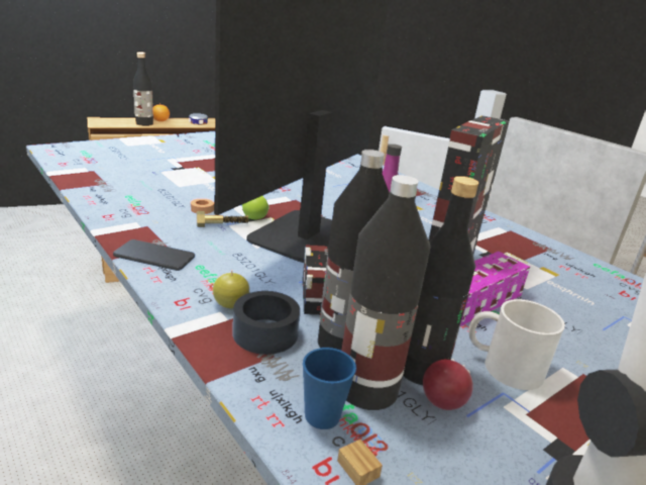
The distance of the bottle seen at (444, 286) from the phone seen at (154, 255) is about 581 millimeters.
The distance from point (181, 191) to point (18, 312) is 1278 millimeters.
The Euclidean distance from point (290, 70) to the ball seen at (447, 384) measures 591 millimeters.
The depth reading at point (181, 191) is 1312 millimeters.
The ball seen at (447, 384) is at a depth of 661 millimeters.
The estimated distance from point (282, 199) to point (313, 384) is 787 millimeters.
